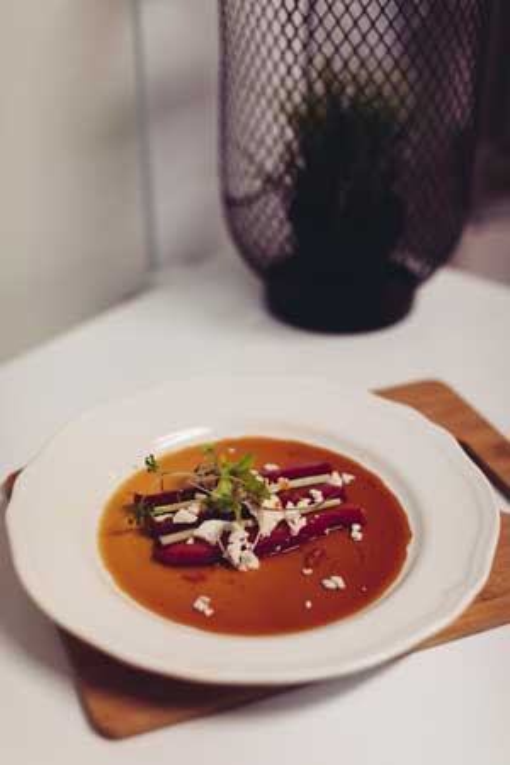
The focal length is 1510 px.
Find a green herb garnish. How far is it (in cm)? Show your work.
Pixel: (215, 483)
Edges: (135, 505), (266, 483)
Size in the image = sqrt((266 - 135)**2 + (505 - 483)**2) = 133 px
Real size ~ 6.3 cm
Distance from the camera = focal length * real size / size in the image = 1510 * 6.3 / 133 = 71.5 cm
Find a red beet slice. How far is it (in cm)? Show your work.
Pixel: (264, 544)
Edges: (157, 560), (364, 515)
Size in the image = sqrt((364 - 157)**2 + (560 - 515)**2) = 212 px
Real size ~ 9.9 cm
Distance from the camera = focal length * real size / size in the image = 1510 * 9.9 / 212 = 70.5 cm
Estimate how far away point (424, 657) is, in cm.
68.7
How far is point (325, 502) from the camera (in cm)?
73.6
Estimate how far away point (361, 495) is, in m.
0.754
